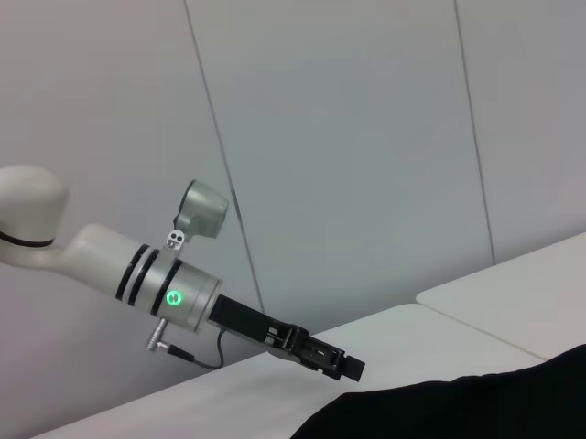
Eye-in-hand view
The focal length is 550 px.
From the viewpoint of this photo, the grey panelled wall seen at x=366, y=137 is 33.0 inches away.
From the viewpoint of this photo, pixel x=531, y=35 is 35.1 inches away.
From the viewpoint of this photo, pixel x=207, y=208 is 20.6 inches away.
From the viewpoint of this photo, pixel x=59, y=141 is 27.7 inches away.
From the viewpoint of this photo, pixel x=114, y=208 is 29.1 inches away.
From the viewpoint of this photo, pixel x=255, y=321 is 20.5 inches away.
